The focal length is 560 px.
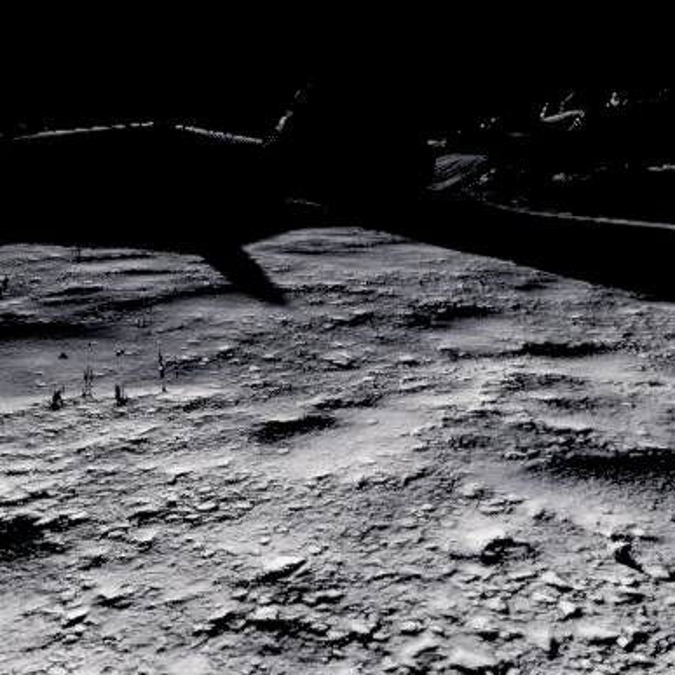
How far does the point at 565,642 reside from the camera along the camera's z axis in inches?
44.5

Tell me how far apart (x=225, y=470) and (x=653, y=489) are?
4.71 ft

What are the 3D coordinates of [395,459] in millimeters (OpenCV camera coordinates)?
(203, 448, 2000)

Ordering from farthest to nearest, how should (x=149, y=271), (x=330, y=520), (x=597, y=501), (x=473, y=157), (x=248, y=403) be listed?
(x=473, y=157) > (x=149, y=271) > (x=248, y=403) > (x=597, y=501) > (x=330, y=520)

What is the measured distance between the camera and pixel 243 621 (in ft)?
3.65

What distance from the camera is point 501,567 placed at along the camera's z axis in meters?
1.38

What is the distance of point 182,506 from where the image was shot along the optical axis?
1.63m

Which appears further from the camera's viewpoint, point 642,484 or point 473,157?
point 473,157

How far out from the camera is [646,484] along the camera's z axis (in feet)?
6.33

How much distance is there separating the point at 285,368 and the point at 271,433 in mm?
1220

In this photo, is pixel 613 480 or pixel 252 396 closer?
pixel 613 480

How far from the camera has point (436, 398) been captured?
9.19 ft

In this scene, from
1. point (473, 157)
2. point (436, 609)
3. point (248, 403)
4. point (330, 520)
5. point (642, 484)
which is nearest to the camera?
point (436, 609)

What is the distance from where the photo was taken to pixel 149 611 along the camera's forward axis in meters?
1.12

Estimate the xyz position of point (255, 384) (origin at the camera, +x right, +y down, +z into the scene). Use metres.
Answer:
(-0.48, 0.28, 3.18)

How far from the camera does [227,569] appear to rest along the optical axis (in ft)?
4.22

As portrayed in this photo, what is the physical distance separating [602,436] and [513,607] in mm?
1334

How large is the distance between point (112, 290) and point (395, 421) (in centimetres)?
368

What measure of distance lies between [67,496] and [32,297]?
3.86m

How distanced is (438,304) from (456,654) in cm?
412

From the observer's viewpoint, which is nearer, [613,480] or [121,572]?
[121,572]

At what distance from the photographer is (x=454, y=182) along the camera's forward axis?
6249 centimetres

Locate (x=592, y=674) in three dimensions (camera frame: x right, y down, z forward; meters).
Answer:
(0.49, 0.65, 1.05)
